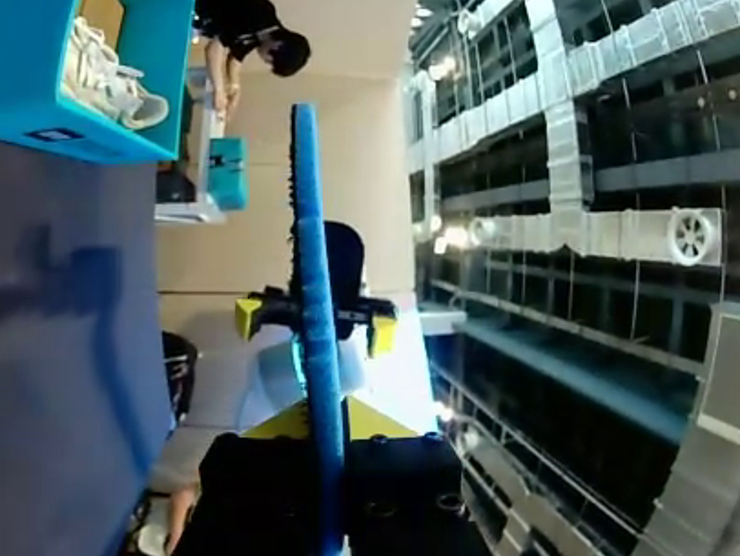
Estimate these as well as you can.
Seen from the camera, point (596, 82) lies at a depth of 3.24 m.
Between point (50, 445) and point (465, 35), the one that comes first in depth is point (50, 445).
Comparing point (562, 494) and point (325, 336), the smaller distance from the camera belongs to point (325, 336).
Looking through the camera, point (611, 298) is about 4.03 m away.
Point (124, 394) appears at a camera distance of 0.60 m.
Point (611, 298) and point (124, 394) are 4.82 m apart.
